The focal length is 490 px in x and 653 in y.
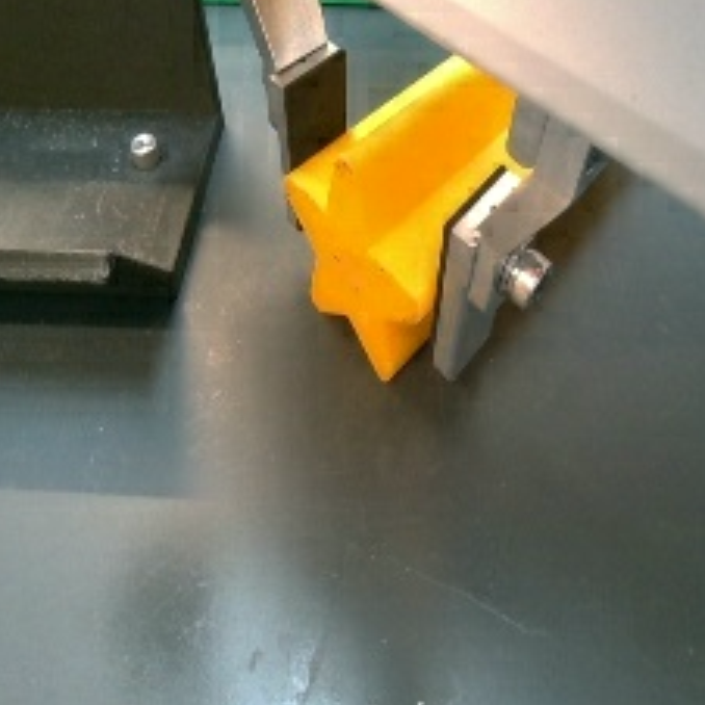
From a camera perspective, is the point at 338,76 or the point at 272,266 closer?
the point at 338,76

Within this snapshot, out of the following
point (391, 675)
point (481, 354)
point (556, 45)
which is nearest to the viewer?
point (556, 45)

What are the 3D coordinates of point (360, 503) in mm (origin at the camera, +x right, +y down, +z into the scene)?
(2, 31, 131)

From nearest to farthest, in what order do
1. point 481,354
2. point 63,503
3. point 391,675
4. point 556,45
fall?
point 556,45, point 391,675, point 63,503, point 481,354

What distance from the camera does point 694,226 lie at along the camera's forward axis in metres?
0.18

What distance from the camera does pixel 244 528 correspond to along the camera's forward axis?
12.8 cm

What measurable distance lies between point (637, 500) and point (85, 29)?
0.22 metres

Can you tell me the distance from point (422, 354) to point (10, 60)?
0.18 metres

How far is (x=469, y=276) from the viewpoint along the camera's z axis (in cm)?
11.3

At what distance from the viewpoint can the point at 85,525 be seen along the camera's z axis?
12.9 centimetres

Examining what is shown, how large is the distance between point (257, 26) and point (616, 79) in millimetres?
107

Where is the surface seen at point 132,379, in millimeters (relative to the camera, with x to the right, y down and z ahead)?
(-68, 6, 151)

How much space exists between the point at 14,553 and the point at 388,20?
0.24 metres

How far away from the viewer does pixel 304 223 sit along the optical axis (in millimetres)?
154

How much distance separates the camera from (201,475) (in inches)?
5.32

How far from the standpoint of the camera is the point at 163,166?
0.19m

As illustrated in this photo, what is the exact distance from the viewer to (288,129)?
0.15 meters

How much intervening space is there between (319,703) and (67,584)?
0.222 feet

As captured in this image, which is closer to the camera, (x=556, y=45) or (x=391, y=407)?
(x=556, y=45)

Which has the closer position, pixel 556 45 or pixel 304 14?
pixel 556 45

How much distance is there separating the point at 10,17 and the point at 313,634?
7.89 inches

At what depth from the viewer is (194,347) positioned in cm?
15.6

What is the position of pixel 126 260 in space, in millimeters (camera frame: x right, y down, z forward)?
(-61, -19, 132)
